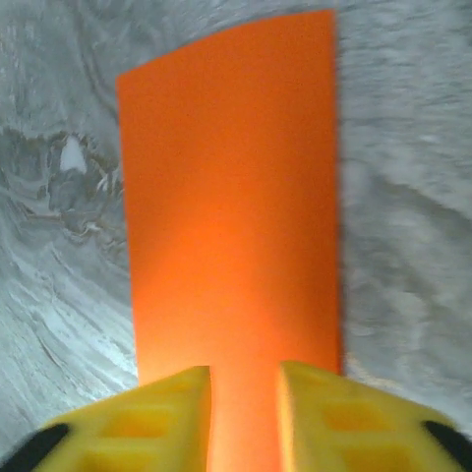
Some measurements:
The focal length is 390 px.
| offset from gripper axis to the bright orange paper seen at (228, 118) (m; use signs: + is right and up) | -0.006, +0.051 |
| approach-axis distance from the jaw tips to the bright orange paper (m) | 0.074 |
